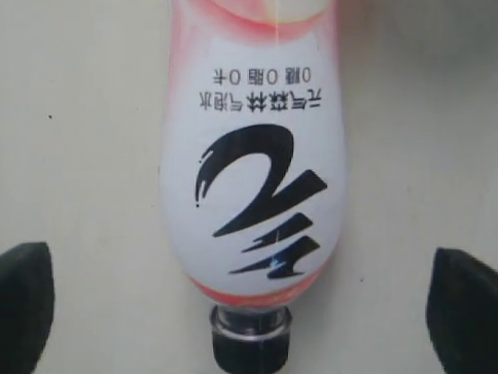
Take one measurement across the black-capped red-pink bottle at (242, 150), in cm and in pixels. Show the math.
True span ~ 5.8 cm
Edges: (163, 150), (344, 150)
Apparent span = 344 - 163 = 181 px
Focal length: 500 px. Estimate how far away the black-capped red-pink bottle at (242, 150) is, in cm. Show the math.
Distance from the camera = focal length * true span / apparent span = 500 * 5.8 / 181 = 16.0 cm
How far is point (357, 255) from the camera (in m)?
0.211
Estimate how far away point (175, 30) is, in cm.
15.7
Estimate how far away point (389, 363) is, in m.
0.214
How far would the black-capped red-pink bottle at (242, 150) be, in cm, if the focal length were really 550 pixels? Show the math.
Distance from the camera = focal length * true span / apparent span = 550 * 5.8 / 181 = 17.6 cm
